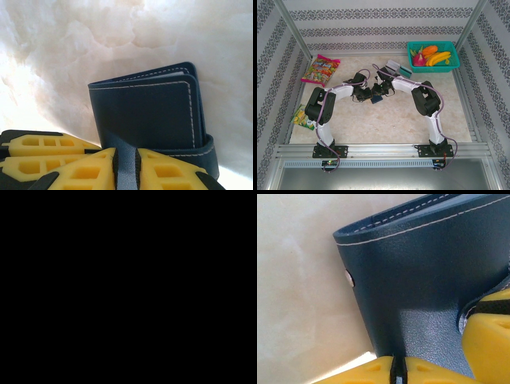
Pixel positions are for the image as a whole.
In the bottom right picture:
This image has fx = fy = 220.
Prompt: What distance separates the card holder at (435, 279) from the camera?
Options: 85 millimetres | 148 millimetres
Response: 85 millimetres

Prompt: Checking: how far is the point at (321, 245) from my camera right now?
Options: 18 millimetres | 79 millimetres | 29 millimetres | 48 millimetres
Response: 79 millimetres

Prompt: what is distance of the point at (389, 373) to the camera
Options: 44 millimetres | 26 millimetres | 75 millimetres
Response: 75 millimetres

Prompt: 63 millimetres — is the point at (486, 282) closer than that to the camera?
Options: Yes | No
Response: No

Prompt: Guess how far the point at (276, 204) is from the lens.
Options: 37 millimetres | 10 millimetres | 70 millimetres | 19 millimetres
Response: 70 millimetres

Prompt: What depth would a depth sensor at the camera report for the point at (363, 229)?
Options: 132 millimetres | 50 millimetres | 81 millimetres
Response: 81 millimetres

Prompt: What's the straight distance from the point at (451, 298) over to the card holder at (435, 279)?
Options: 13 millimetres | 24 millimetres
Response: 13 millimetres

